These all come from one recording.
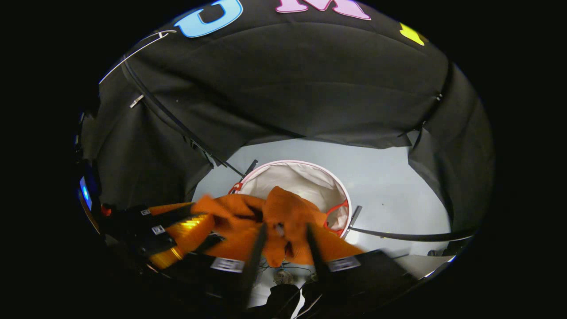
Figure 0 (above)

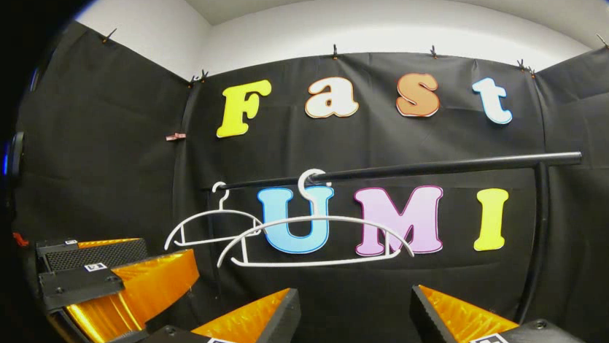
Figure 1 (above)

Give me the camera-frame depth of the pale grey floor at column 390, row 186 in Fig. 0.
27.4 inches or so.
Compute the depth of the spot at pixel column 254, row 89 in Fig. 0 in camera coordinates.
Approximately 23.3 inches.
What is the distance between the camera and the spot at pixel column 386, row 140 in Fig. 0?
Maybe 31.7 inches.
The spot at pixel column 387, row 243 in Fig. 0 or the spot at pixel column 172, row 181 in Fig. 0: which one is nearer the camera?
I'd say the spot at pixel column 387, row 243 in Fig. 0.
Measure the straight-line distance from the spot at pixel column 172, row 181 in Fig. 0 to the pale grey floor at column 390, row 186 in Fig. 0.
Around 62.1 inches, point to point.
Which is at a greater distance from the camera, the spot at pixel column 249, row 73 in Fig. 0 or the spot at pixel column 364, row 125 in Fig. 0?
The spot at pixel column 364, row 125 in Fig. 0 is the farther one.
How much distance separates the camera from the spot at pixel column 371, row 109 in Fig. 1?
Its depth is about 39.6 inches.
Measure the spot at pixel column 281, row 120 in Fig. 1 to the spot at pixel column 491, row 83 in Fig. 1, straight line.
Close to 45.5 inches.
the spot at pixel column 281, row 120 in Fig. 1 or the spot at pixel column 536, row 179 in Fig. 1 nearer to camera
Pretty sure it's the spot at pixel column 536, row 179 in Fig. 1.
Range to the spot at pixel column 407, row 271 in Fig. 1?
It's roughly 32.7 inches from the lens.
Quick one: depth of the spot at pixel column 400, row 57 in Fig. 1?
40.8 inches, roughly.
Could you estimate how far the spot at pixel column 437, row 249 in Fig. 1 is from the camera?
32.2 inches or so.
